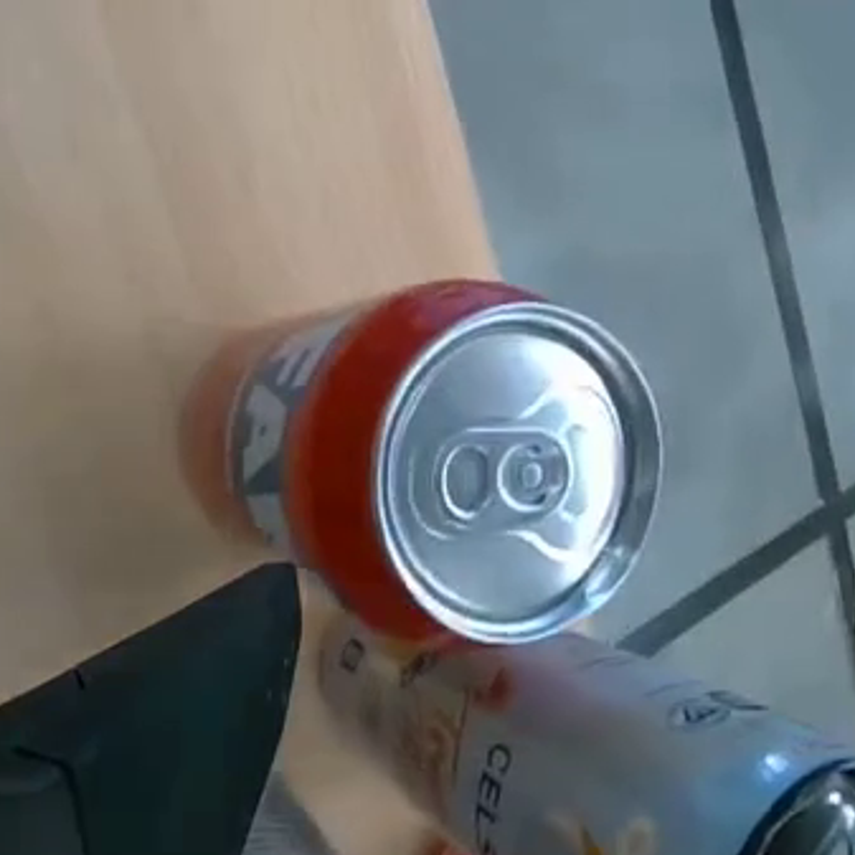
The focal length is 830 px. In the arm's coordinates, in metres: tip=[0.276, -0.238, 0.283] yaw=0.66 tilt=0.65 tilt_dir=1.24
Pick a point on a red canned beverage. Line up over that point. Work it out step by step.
Red canned beverage: at (419, 432)
Where the gripper would land: (509, 572)
Gap right in the picture ≈ -0.016 m
Gap up in the picture ≈ 0.021 m
Picture right, in the arm's axes = (cos(yaw), sin(yaw)) = (cos(0.66), sin(0.66)) = (0.790, 0.613)
Picture up, in the arm's axes = (-sin(yaw), cos(yaw)) = (-0.613, 0.790)
Move = gap right × picture right + gap up × picture up = -0.016 × (0.790, 0.613) + 0.021 × (-0.613, 0.790) = (-0.026, 0.007) m
New position = tip + move = (0.276, -0.238) + (-0.026, 0.007) = (0.250, -0.231) m
Distance to move = √((-0.026)² + 0.007²) = 0.027 m
Already lined up (within 0.02 m)? 0.027 ≥ 0.02, so no
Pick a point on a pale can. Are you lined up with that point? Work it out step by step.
Pale can: at (627, 790)
Where the gripper would land: (509, 572)
Gap right in the picture ≈ 0.018 m
Gap up in the picture ≈ -0.036 m
Picture right, in the arm's axes = (cos(yaw), sin(yaw)) = (cos(0.66), sin(0.66)) = (0.790, 0.613)
Picture up, in the arm's axes = (-sin(yaw), cos(yaw)) = (-0.613, 0.790)
Move = gap right × picture right + gap up × picture up = 0.018 × (0.790, 0.613) + (-0.036) × (-0.613, 0.790) = (0.036, -0.017) m
New position = tip + move = (0.276, -0.238) + (0.036, -0.017) = (0.312, -0.255) m
Distance to move = √(0.036² + (-0.017)²) = 0.040 m
Lined up (within 0.02 m)? 0.040 ≥ 0.02, so no
